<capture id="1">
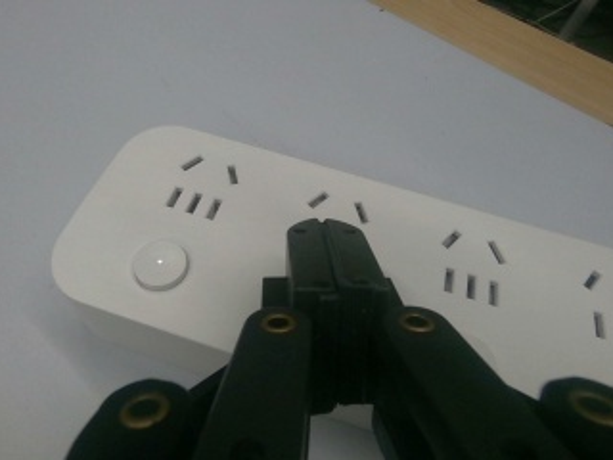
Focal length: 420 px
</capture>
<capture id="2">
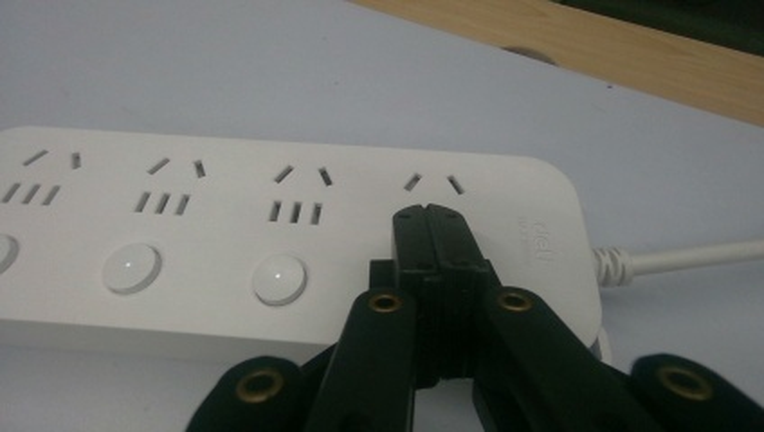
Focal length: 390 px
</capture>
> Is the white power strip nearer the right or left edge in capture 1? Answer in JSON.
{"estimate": "right"}
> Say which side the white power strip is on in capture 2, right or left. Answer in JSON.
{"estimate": "left"}
